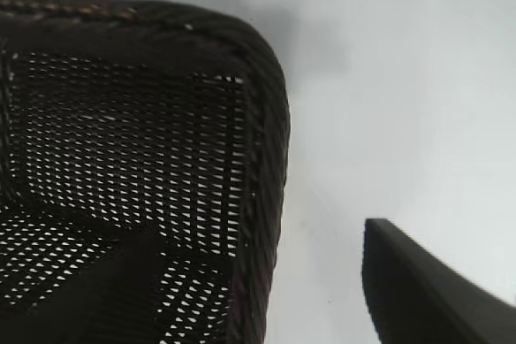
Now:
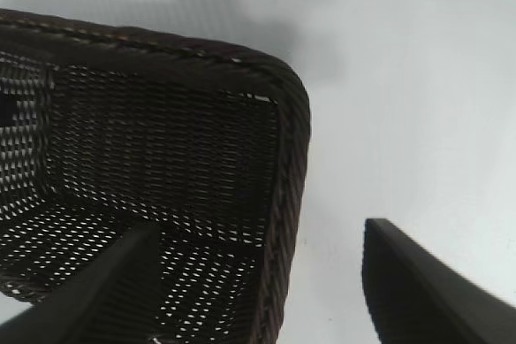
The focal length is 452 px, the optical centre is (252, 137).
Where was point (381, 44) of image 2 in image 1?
[382, 30]
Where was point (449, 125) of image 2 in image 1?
[450, 112]
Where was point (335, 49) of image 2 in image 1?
[335, 34]
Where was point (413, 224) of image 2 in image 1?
[413, 212]
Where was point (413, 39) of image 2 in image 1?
[415, 24]
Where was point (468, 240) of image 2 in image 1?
[468, 228]
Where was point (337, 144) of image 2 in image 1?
[336, 132]
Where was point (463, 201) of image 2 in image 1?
[463, 189]
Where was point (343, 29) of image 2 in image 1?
[344, 14]
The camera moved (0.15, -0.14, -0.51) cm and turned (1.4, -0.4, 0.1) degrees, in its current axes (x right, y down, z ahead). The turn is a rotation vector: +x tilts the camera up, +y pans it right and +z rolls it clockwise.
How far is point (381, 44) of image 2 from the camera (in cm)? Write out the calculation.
In image 1: (382, 30)
Lens distortion: small
Without the rotation = (382, 30) rotated by (-1.4, 0.4, -0.1) degrees = (385, 41)
Parallax in x = 385 - 381 = 4 px, too small to triangulate
Estimated depth ≈ 35.2 cm
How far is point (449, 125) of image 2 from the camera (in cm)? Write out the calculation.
In image 1: (450, 112)
Lens distortion: small
Without the rotation = (450, 112) rotated by (-1.4, 0.4, -0.1) degrees = (454, 123)
Parallax in x = 454 - 449 = 5 px, too small to triangulate
Estimated depth ≈ 34.1 cm
